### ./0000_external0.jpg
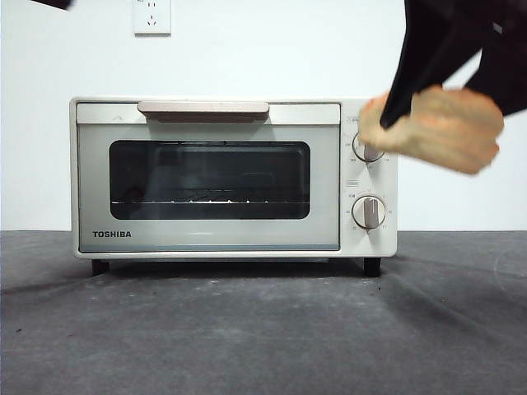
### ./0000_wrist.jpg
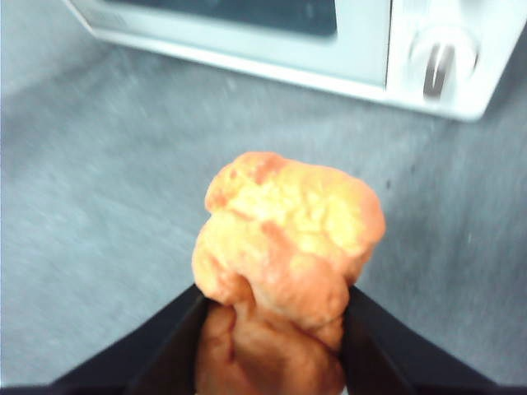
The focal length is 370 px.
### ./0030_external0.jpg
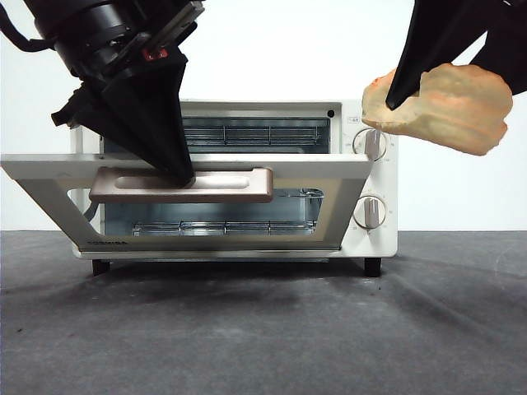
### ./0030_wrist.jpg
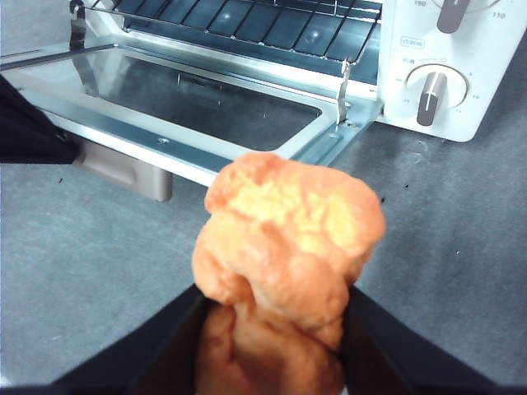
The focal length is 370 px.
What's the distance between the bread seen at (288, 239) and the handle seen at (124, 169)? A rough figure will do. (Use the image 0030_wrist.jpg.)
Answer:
138mm.
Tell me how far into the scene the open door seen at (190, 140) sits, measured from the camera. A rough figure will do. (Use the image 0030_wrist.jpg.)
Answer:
208mm.
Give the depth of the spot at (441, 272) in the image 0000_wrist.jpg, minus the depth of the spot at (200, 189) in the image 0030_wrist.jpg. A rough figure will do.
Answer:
-82mm.
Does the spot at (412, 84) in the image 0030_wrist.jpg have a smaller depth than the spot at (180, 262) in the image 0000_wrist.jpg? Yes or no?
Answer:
Yes.
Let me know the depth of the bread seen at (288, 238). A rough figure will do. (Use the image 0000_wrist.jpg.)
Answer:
92mm.
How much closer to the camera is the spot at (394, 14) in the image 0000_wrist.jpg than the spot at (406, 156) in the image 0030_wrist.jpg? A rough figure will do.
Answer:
100mm.
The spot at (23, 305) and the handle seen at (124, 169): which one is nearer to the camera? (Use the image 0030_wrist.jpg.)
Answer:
The handle seen at (124, 169).
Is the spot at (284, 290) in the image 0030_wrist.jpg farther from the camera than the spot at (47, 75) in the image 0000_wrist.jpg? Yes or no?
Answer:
No.
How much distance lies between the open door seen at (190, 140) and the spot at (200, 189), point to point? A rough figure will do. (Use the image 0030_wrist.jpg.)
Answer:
121mm.
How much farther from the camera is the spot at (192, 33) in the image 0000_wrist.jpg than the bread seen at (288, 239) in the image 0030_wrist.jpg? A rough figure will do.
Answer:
215mm.
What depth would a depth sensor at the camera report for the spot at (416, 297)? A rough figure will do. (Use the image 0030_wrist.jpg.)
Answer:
255mm.
